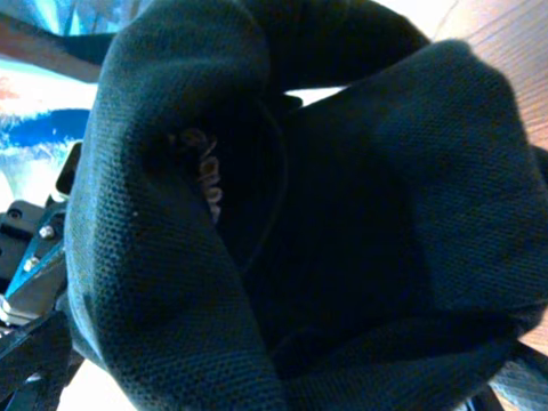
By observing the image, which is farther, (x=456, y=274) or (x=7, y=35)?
(x=7, y=35)

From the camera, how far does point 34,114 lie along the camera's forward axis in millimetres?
1059

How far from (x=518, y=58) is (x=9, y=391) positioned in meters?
0.399

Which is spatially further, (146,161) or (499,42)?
(499,42)

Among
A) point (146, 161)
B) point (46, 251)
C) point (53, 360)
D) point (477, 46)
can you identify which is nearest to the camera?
point (146, 161)

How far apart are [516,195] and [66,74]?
1266mm

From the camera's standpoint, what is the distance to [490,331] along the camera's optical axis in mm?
79

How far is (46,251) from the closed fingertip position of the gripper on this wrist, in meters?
0.145

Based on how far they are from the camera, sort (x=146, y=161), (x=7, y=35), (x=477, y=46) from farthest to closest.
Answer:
(x=7, y=35) → (x=477, y=46) → (x=146, y=161)

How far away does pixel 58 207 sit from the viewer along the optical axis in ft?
0.635

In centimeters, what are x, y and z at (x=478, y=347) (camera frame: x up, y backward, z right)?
(-2.9, -7.9, 4.2)

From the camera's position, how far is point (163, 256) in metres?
0.062

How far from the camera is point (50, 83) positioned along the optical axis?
106.7cm

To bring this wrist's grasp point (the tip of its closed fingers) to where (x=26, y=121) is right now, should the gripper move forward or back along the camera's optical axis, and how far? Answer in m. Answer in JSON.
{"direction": "forward", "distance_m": 0.961}

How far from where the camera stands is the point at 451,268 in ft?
0.266

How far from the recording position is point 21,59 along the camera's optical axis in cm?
105.1

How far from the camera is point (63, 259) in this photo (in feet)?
0.538

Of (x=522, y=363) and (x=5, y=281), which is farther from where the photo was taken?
(x=5, y=281)

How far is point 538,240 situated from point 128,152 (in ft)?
0.261

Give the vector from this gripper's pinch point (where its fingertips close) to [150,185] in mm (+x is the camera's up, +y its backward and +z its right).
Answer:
(38, 31, -15)

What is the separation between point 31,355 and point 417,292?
87 millimetres

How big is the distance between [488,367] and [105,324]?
2.83 inches

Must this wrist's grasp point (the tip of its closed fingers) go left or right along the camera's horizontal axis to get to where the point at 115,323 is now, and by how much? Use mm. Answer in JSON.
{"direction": "left", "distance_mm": 19}

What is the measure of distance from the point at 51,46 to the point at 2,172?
1.337 feet

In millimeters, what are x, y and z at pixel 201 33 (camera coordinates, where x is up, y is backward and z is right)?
(35, -74, -15)

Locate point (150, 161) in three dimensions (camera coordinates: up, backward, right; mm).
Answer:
(8, -65, -22)

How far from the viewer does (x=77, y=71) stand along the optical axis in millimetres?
1077
